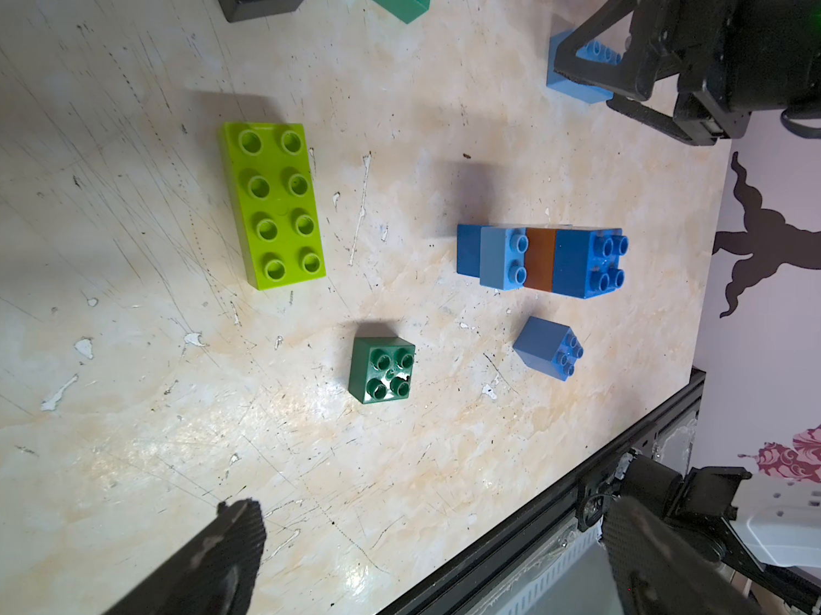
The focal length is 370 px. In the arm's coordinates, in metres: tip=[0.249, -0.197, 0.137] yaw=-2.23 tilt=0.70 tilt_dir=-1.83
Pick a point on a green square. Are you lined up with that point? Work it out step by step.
Green square: at (263, 148)
Where the gripper would land if it went straight down: (282, 376)
Gap right in the image ≈ -0.006 m
Gap up in the image ≈ 0.101 m
Image right, in the arm's axes = (cos(yaw), sin(yaw)) = (cos(-2.23), sin(-2.23)) = (-0.612, -0.790)
Image up, in the arm's axes = (-sin(yaw), cos(yaw)) = (0.790, -0.612)
Move = gap right × image right + gap up × image up = -0.006 × (-0.612, -0.790) + 0.101 × (0.790, -0.612) = (0.083, -0.057) m
Target = tip + move = (0.249, -0.197) + (0.083, -0.057) = (0.332, -0.254) m
Distance to move = √(0.083² + (-0.057)²) = 0.101 m
Lined up (within 0.02 m)? 0.101 ≥ 0.02, so no
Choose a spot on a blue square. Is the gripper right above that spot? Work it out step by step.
Blue square: at (588, 274)
Where the gripper would land if it went straight down: (282, 376)
Gap right in the image ≈ 0.121 m
Gap up in the image ≈ 0.050 m
Image right, in the arm's axes = (cos(yaw), sin(yaw)) = (cos(-2.23), sin(-2.23)) = (-0.612, -0.790)
Image up, in the arm's axes = (-sin(yaw), cos(yaw)) = (0.790, -0.612)
Move = gap right × image right + gap up × image up = 0.121 × (-0.612, -0.790) + 0.050 × (0.790, -0.612) = (-0.035, -0.126) m
Target = tip + move = (0.249, -0.197) + (-0.035, -0.126) = (0.214, -0.323) m
Distance to move = √((-0.035)² + (-0.126)²) = 0.131 m
Lined up (within 0.02 m)? 0.131 ≥ 0.02, so no
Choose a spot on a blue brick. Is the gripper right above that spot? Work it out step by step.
Blue brick: at (504, 242)
Where the gripper would land if it went straight down: (282, 376)
Gap right in the image ≈ 0.103 m
Gap up in the image ≈ 0.063 m
Image right, in the arm's axes = (cos(yaw), sin(yaw)) = (cos(-2.23), sin(-2.23)) = (-0.612, -0.790)
Image up, in the arm's axes = (-sin(yaw), cos(yaw)) = (0.790, -0.612)
Move = gap right × image right + gap up × image up = 0.103 × (-0.612, -0.790) + 0.063 × (0.790, -0.612) = (-0.013, -0.120) m
Target = tip + move = (0.249, -0.197) + (-0.013, -0.120) = (0.236, -0.317) m
Distance to move = √((-0.013)² + (-0.120)²) = 0.121 m
Lined up (within 0.02 m)? 0.121 ≥ 0.02, so no
